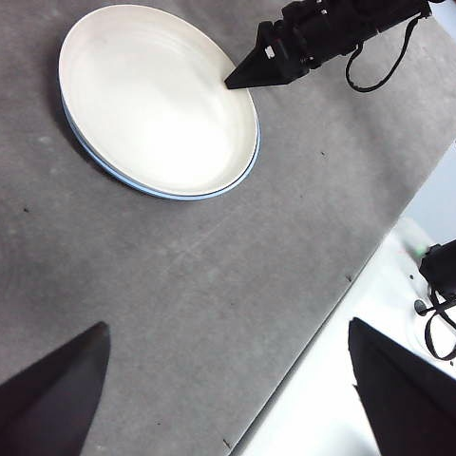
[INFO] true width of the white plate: 8.3in
